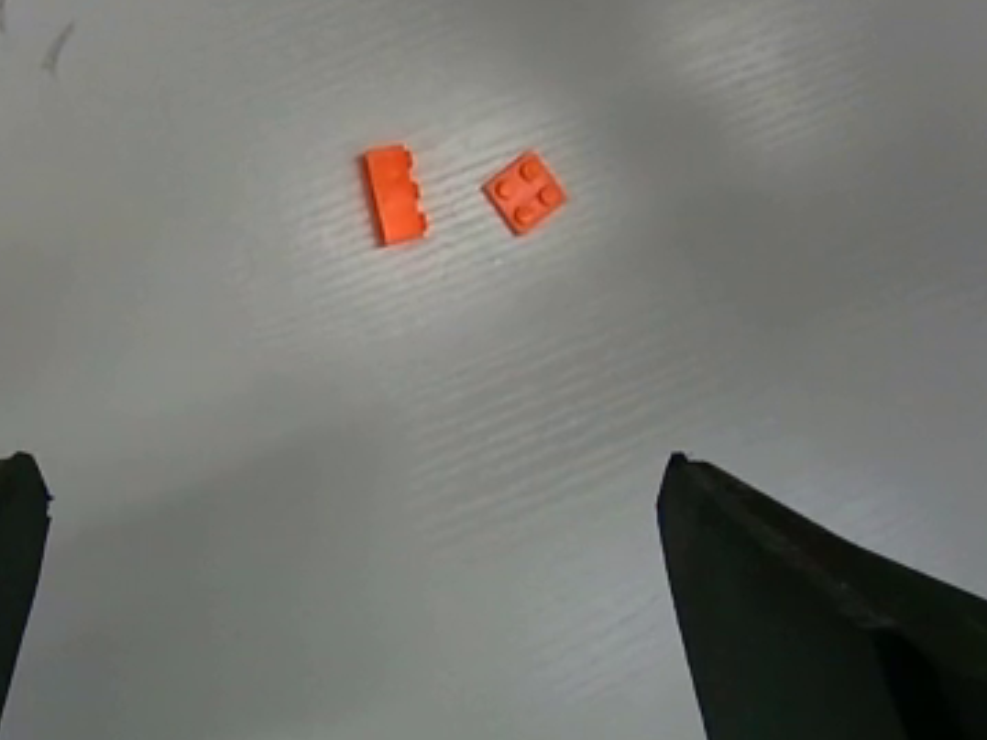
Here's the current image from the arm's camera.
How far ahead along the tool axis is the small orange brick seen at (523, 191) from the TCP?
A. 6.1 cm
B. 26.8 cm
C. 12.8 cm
C. 12.8 cm

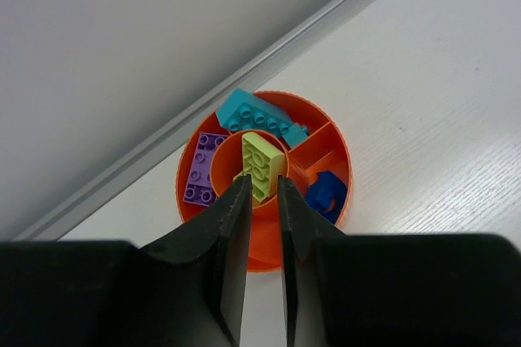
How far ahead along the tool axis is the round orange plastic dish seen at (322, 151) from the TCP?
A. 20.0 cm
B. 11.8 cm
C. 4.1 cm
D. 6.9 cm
B. 11.8 cm

